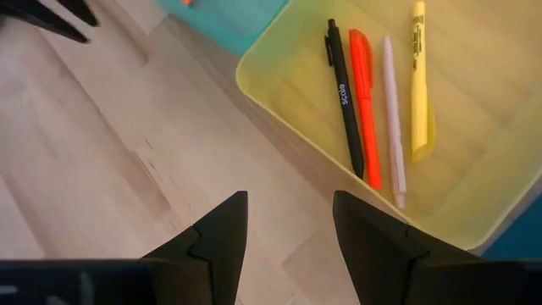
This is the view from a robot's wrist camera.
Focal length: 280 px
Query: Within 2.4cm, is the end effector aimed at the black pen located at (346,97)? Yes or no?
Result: No
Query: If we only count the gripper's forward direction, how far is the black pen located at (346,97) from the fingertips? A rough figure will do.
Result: About 14cm, forward only.
